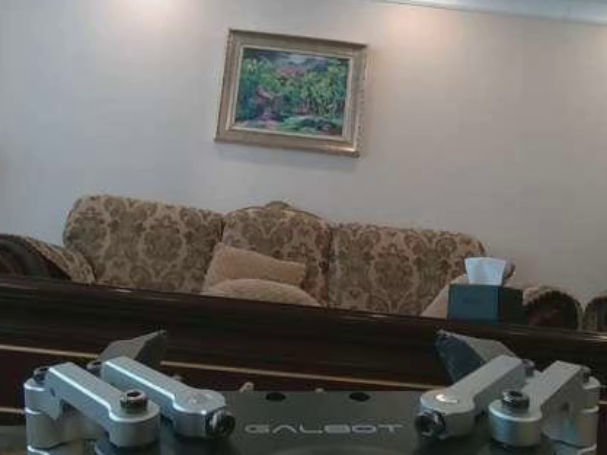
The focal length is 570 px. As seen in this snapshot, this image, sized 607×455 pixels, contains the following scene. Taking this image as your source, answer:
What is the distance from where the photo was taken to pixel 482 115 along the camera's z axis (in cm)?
324.4

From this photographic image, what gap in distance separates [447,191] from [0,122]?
97.46 inches

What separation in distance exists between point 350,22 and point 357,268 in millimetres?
1477

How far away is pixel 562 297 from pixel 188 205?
1.848 meters

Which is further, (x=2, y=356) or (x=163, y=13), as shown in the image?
(x=163, y=13)

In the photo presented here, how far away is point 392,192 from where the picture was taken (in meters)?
3.137

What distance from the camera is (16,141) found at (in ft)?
9.864

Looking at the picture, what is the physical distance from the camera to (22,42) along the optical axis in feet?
10.135

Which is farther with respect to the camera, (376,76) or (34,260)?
(376,76)

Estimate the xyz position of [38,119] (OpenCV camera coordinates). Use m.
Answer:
(-1.453, -0.591, 3.034)

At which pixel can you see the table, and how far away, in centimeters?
[252,333], 86.5 centimeters

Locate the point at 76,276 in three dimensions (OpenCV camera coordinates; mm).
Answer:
(-890, 194, 2195)

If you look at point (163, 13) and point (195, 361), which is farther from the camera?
point (163, 13)

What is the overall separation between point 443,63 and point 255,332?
2786 mm

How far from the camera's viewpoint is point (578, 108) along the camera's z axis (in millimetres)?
3296

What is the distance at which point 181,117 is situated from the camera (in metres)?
3.106

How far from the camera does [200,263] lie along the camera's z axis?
2676mm

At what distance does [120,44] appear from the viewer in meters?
3.136

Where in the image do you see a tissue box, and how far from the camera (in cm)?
[483,295], 126.7 cm
